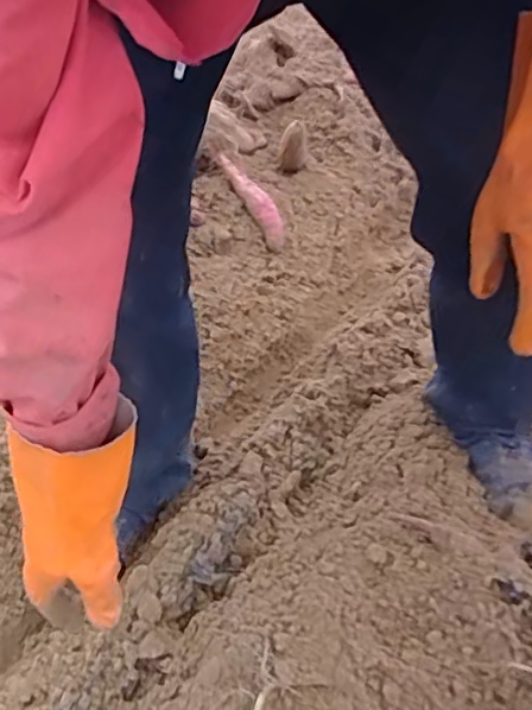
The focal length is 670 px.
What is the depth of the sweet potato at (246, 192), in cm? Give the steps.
Edge pixels: (220, 151), (281, 248)
True size ~ 19.7 cm
Size in the image = sqrt((281 - 220)**2 + (248 - 151)**2) = 115 px
Distance from the camera = focal length * true size / size in the image = 670 * 19.7 / 115 = 114.8 cm
